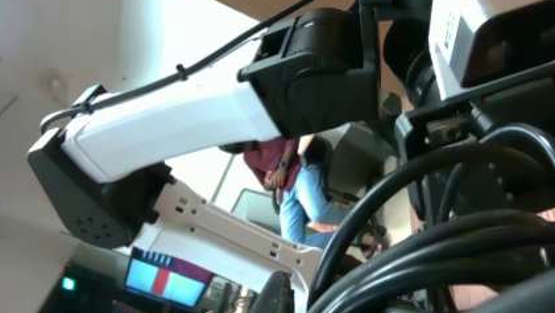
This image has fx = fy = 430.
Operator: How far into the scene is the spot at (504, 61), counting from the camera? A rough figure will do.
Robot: I'd say 152mm.
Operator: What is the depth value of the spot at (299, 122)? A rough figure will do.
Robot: Maybe 272mm.
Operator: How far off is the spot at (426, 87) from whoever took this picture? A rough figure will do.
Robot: Roughly 219mm from the viewpoint.
